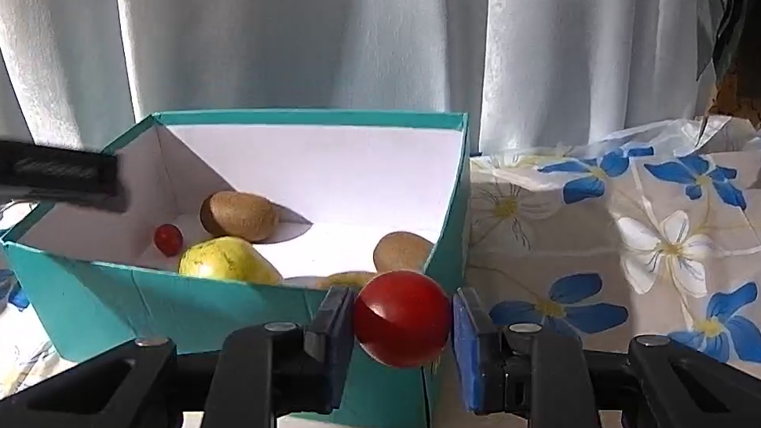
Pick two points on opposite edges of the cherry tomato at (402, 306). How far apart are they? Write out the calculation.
Real size: about 2.3 cm
Edges: (402, 270), (402, 367)
Size in the image = 367 - 270 = 97 px
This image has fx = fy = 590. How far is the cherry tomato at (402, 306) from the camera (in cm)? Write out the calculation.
Distance from the camera = focal length * real size / size in the image = 590 * 2.3 / 97 = 14.0 cm
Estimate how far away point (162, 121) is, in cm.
49.4
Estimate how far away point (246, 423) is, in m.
0.067
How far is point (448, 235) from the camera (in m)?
0.318
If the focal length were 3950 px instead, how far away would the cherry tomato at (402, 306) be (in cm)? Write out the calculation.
Distance from the camera = focal length * real size / size in the image = 3950 * 2.3 / 97 = 93.7 cm
